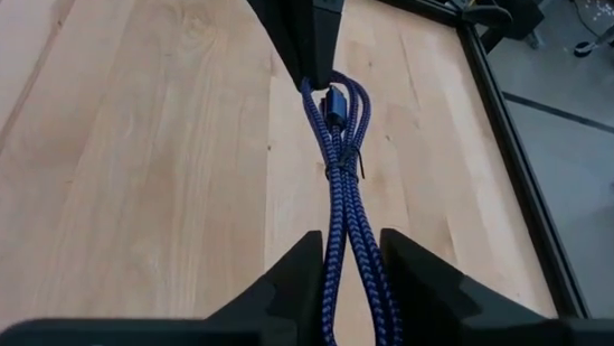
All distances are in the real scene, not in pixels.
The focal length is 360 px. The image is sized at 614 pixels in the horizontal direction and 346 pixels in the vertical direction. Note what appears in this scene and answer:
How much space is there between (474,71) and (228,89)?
1.197ft

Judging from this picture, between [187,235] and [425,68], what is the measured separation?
1.245 ft

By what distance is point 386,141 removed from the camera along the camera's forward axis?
388 millimetres

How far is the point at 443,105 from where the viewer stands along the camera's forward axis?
0.46 m

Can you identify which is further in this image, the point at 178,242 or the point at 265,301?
the point at 178,242

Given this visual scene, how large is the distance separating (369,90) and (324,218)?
18.3cm

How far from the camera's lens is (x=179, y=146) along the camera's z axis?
300 mm

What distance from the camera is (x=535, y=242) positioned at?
385 mm

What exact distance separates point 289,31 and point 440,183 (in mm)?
275

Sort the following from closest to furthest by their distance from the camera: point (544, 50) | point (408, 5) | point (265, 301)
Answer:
point (265, 301) < point (408, 5) < point (544, 50)

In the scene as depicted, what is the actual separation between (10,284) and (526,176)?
18.89 inches

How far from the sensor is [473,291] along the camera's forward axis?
2.61 inches

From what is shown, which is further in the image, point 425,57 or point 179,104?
point 425,57

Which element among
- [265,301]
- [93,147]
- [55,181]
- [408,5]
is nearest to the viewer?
[265,301]

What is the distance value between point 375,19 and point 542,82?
2418 mm

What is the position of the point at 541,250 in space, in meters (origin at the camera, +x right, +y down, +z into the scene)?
(0.251, 0.082, 0.378)

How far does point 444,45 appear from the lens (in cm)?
53.4

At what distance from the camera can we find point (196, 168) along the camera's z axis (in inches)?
11.59

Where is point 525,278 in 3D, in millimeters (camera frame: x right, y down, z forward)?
(221, 106, 358)

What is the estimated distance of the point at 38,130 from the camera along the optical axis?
0.871 feet

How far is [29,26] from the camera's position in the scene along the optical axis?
30.8cm

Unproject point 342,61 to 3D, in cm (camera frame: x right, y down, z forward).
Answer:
(4.3, -13.2, 43.2)
